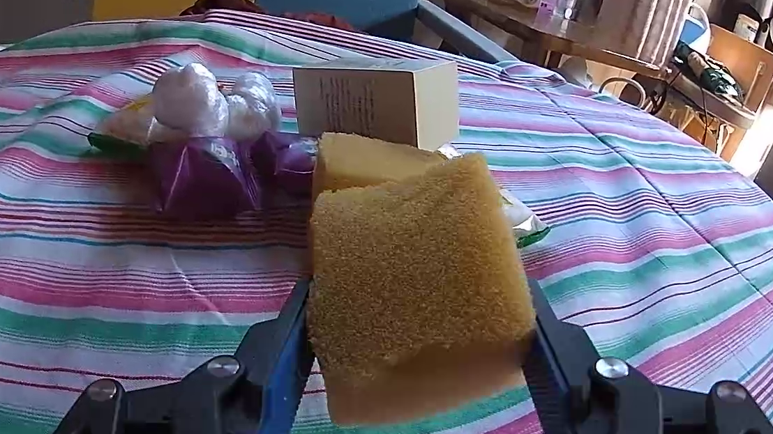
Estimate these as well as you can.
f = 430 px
<question>What's the grasp width for the sponge seen at [415, 279]?</question>
<answer>53 millimeters</answer>
